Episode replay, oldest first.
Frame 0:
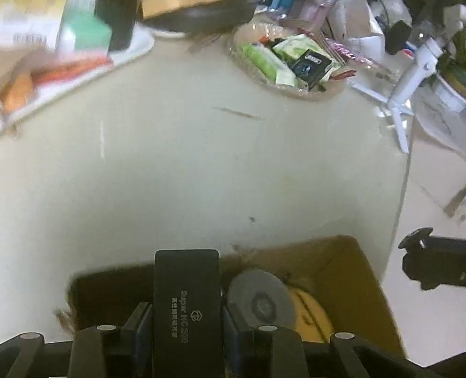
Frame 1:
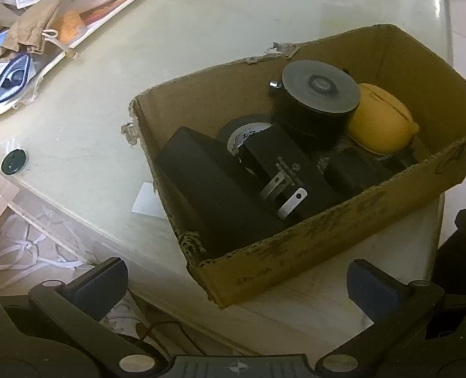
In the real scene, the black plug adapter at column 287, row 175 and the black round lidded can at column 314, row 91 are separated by 6.4 cm, point to point.
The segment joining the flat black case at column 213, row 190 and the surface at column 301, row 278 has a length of 8.9 cm.
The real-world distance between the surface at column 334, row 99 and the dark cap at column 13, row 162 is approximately 29.6 cm.
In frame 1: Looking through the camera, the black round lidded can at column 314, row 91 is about 21.9 cm away.
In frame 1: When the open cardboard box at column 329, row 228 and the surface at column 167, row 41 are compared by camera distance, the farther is the surface at column 167, row 41.
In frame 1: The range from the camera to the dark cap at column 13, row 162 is 29.1 cm.
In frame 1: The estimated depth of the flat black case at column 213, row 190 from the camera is 18.4 cm.
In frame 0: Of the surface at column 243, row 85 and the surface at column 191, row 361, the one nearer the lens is the surface at column 191, row 361.
